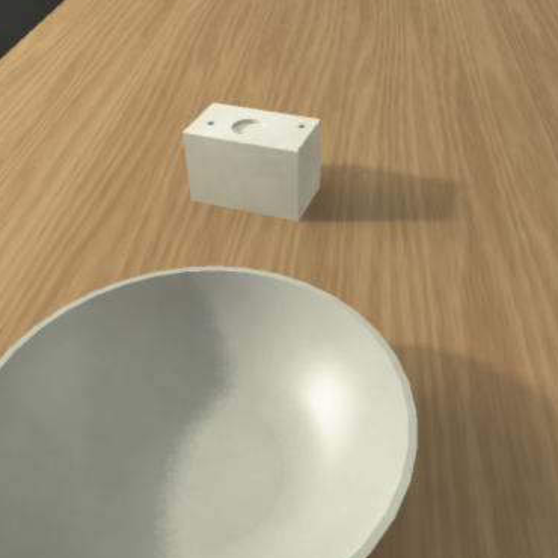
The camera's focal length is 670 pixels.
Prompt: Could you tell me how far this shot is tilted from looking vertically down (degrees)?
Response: Approx. 50 deg.

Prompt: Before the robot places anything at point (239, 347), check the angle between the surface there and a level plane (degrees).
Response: Approx. 40 deg.

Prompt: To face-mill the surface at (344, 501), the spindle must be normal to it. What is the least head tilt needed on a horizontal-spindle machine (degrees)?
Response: Approx. 48 deg.

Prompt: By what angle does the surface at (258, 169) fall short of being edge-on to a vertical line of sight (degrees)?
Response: Approx. 0 deg.

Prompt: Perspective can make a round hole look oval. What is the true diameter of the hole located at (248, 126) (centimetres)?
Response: Approx. 2 centimetres.

